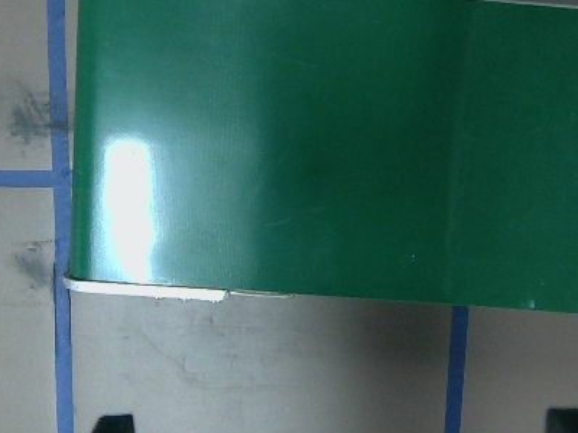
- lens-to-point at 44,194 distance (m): 0.40
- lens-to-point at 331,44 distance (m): 0.32
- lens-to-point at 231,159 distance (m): 0.32
